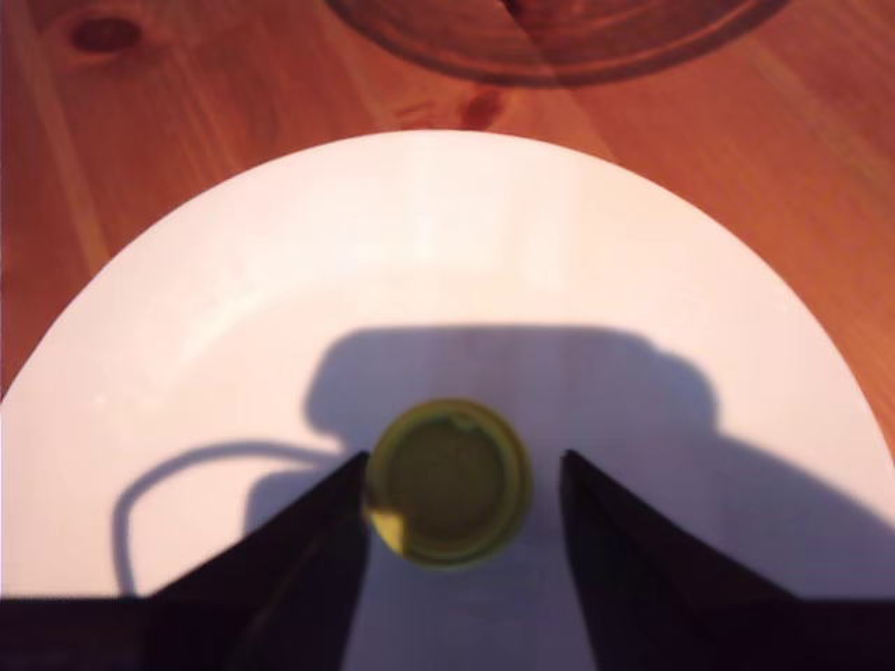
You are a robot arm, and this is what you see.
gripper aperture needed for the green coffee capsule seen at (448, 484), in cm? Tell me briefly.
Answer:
roughly 3.0 cm
